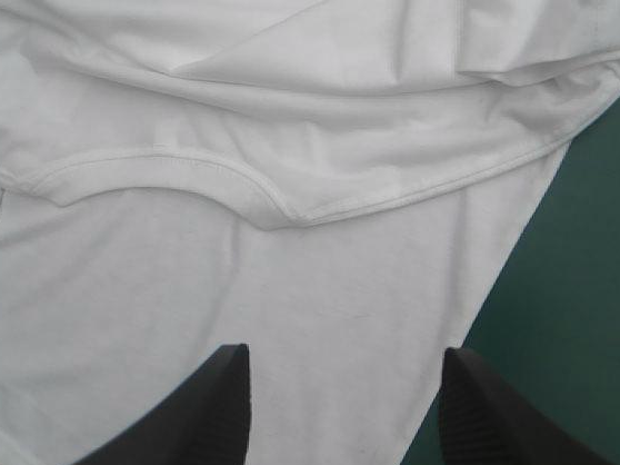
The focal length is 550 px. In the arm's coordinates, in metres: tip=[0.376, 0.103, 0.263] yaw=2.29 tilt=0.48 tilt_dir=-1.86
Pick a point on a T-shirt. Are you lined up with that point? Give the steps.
T-shirt: pixel (262, 278)
Spot straight below the gripper: (426, 315)
Offset right in the picture ≈ -0.093 m
Offset up in the picture ≈ 0.016 m
Picture right, in the arm's axes = (cos(yaw), sin(yaw)) = (cos(2.29), sin(2.29)) = (-0.659, 0.752)
Picture up, in the arm's axes = (-sin(yaw), cos(yaw)) = (-0.752, -0.659)
Move = offset right × picture right + offset up × picture up = -0.093 × (-0.659, 0.752) + 0.016 × (-0.752, -0.659) = (0.049, -0.080) m
Target = tip + move = (0.376, 0.103) + (0.049, -0.080) = (0.425, 0.023) m
Distance to move = √(0.049² + (-0.080)²) = 0.094 m
Lined up (within 0.02 m)? 0.094 ≥ 0.02, so no
